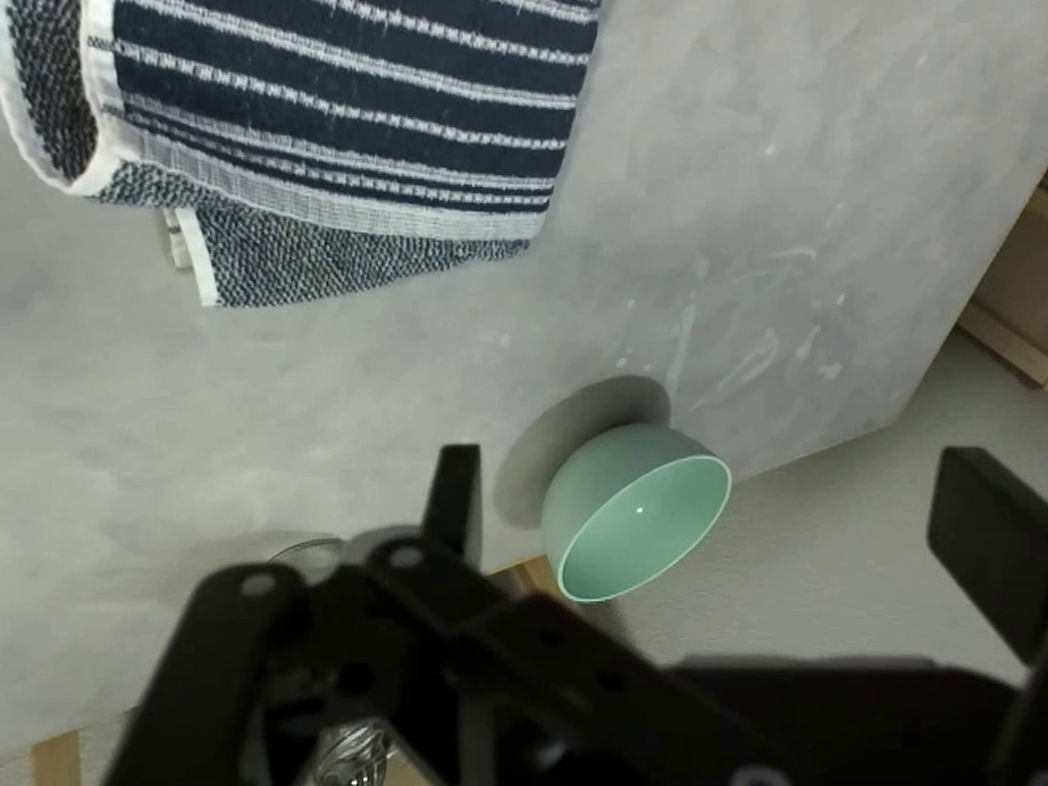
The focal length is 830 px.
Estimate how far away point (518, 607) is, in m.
0.096
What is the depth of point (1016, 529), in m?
0.133
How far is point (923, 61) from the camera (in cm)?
53.2
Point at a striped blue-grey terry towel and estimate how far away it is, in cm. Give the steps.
Pixel: (327, 108)
Edge pixels: (14, 137), (568, 137)
Apparent span = 568 - 14 = 554 px
True span ~ 21.5 cm
Depth = focal length * true span / apparent span = 830 * 21.5 / 554 = 32.2 cm
